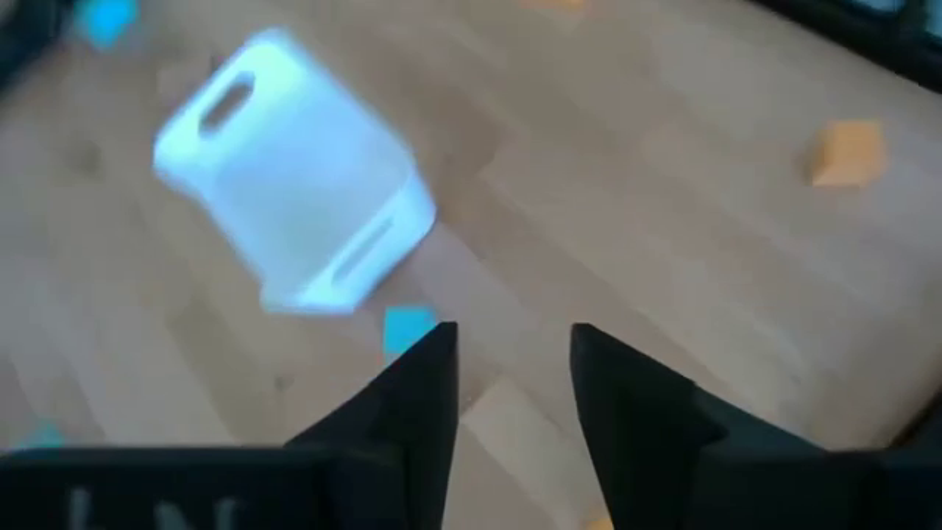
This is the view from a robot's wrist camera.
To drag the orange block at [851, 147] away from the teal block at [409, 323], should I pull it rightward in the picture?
yes
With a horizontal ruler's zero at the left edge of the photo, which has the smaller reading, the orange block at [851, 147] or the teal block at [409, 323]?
the teal block
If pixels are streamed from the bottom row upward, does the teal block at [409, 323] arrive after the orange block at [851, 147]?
no
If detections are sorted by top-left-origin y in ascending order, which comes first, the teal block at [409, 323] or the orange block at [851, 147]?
the orange block
